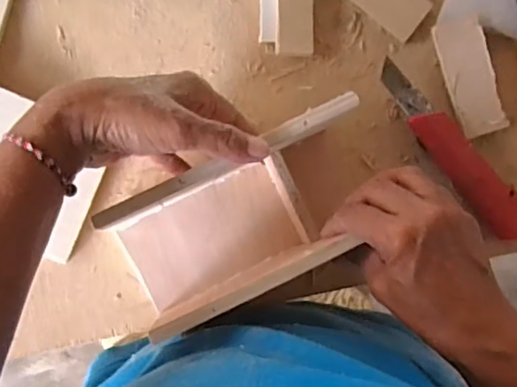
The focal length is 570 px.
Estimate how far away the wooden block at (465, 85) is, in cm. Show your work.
Endpoints: (453, 20), (486, 135)
Physical size ≈ 9.0 cm
Size in the image = √((486 - 453)² + (135 - 20)²) = 120 px
Distance = focal length · physical size / size in the image = 570 · 9.0 / 120 = 42.8 cm
